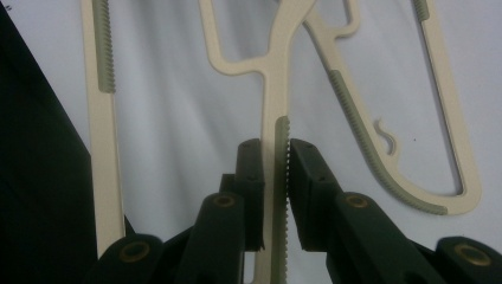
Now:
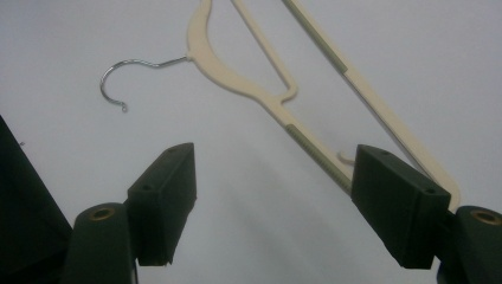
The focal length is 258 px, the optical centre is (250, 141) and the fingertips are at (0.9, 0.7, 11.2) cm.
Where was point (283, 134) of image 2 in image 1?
[326, 79]
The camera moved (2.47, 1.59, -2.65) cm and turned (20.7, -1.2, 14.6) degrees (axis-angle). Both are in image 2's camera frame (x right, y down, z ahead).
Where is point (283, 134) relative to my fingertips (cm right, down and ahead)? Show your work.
Same point in image 1: (326, 79)
Lens distortion: small
Corrected for the turn = (326, 79) rotated by (-20.7, 1.2, -14.6) degrees = (323, 155)
Shift in x = 323 - 283 = 40 px
Pixels from centre = 323 - 250 = 73 px
Depth = (focal length * move right - pixels from centre * move ahead) / shift = (258 * 2.47 - 73 * (-2.65)) / 40 = (637.26 - (-193.45)) / 40 = 830.71 / 40 = 20.8 cm
Right of the camera = (x - centre x) * depth / focal length = (283 - 250) * 20.8 / 258 = 2.7 cm
Down from the camera = (y - centre y) * depth / focal length = (134 - 141) * 20.8 / 258 = -0.6 cm
From the fingertips = (right, down, depth) - fingertips = (2.7, -0.6, 20.8) - (0.9, 0.7, 11.2) = (1.8, -1.3, 9.6) cm
Would the fingertips close on that exact spot? no
